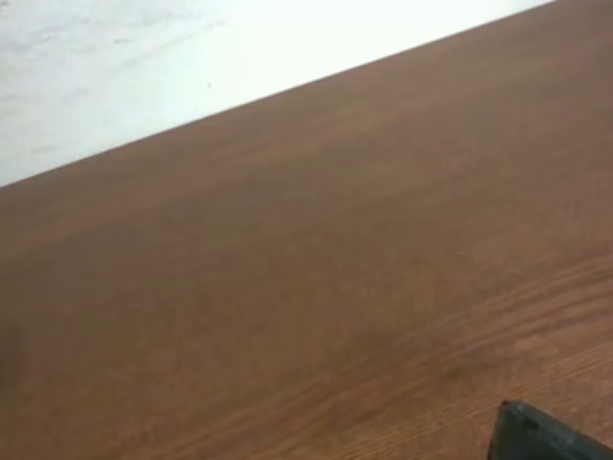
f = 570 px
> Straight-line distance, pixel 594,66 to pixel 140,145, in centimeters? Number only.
44.4
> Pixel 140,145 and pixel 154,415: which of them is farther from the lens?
pixel 140,145
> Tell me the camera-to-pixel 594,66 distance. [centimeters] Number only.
56.9
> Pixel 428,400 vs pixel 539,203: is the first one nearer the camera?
Yes
